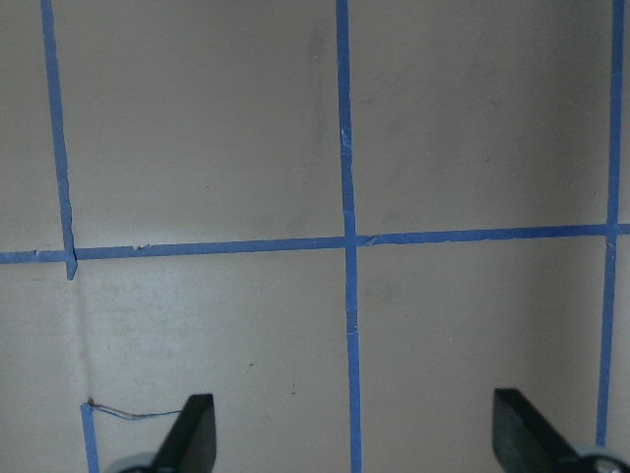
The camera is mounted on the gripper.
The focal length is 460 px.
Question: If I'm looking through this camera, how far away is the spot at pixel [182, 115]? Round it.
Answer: Estimated at 39 cm.

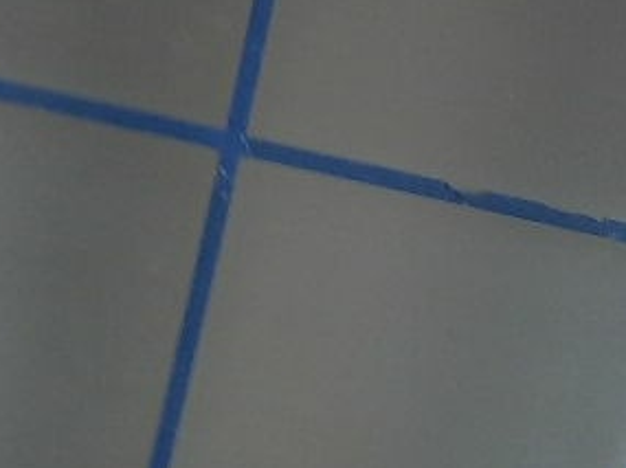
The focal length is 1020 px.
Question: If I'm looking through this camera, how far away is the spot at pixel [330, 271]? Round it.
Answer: Estimated at 49 cm.

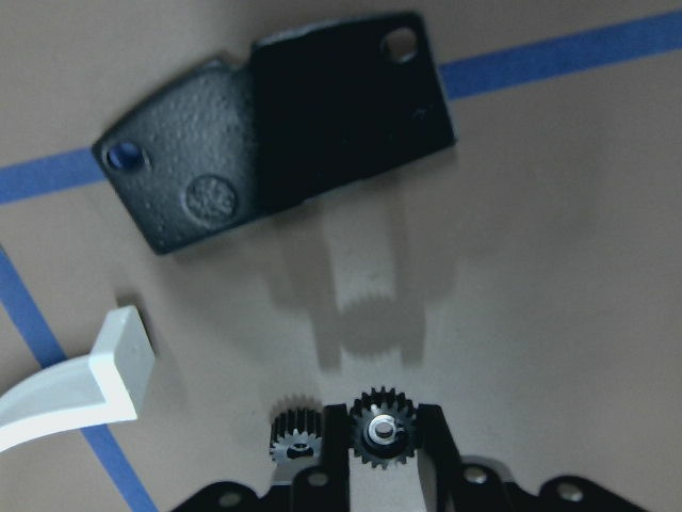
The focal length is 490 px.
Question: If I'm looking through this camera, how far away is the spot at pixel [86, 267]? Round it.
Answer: Estimated at 15 cm.

